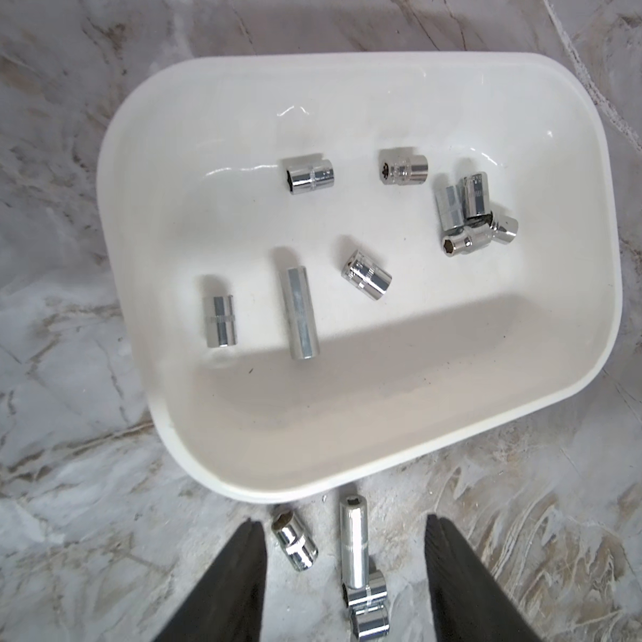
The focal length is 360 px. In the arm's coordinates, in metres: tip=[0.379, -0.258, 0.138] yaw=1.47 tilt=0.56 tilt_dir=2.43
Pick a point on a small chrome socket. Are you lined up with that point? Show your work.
Small chrome socket: at (287, 527)
Spot straight below the gripper: (280, 425)
Gap right in the image ≈ 0.003 m
Gap up in the image ≈ -0.053 m
Image right, in the arm's axes = (cos(yaw), sin(yaw)) = (cos(1.47), sin(1.47)) = (0.101, 0.995)
Image up, in the arm's axes = (-sin(yaw), cos(yaw)) = (-0.995, 0.101)
Move = gap right · image right + gap up · image up = 0.003 · (0.101, 0.995) + (-0.053) · (-0.995, 0.101) = (0.053, -0.002) m
Target = tip + move = (0.379, -0.258) + (0.053, -0.002) = (0.432, -0.260) m
Distance to move = √(0.053² + (-0.002)²) = 0.053 m
Lined up (within 0.02 m)? 0.053 ≥ 0.02, so no
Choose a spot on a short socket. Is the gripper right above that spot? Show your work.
Short socket: at (362, 270)
Spot straight below the gripper: (280, 425)
Gap right in the image ≈ 0.045 m
Gap up in the image ≈ 0.081 m
Image right, in the arm's axes = (cos(yaw), sin(yaw)) = (cos(1.47), sin(1.47)) = (0.101, 0.995)
Image up, in the arm's axes = (-sin(yaw), cos(yaw)) = (-0.995, 0.101)
Move = gap right · image right + gap up · image up = 0.045 · (0.101, 0.995) + 0.081 · (-0.995, 0.101) = (-0.076, 0.053) m
Target = tip + move = (0.379, -0.258) + (-0.076, 0.053) = (0.303, -0.205) m
Distance to move = √((-0.076)² + 0.053²) = 0.093 m
Lined up (within 0.02 m)? 0.093 ≥ 0.02, so no
